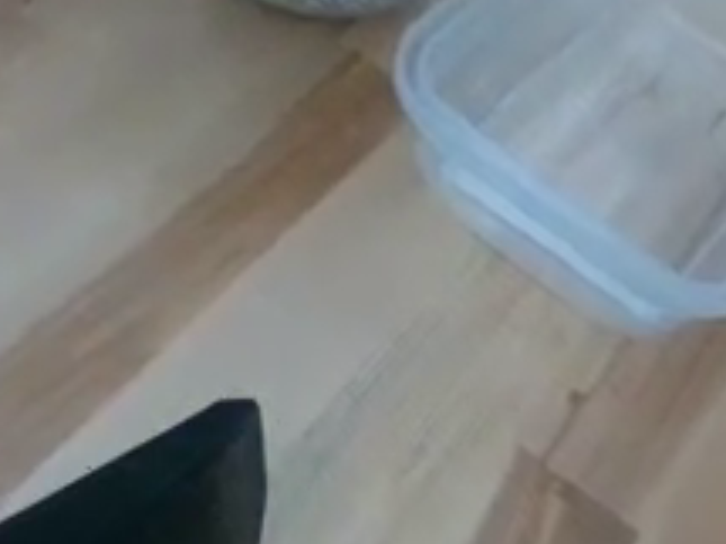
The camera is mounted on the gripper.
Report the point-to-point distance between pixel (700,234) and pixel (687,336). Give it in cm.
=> 4.0 centimetres
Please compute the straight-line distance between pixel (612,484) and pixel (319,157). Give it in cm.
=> 13.3 centimetres
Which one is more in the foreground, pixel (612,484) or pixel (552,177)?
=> pixel (612,484)
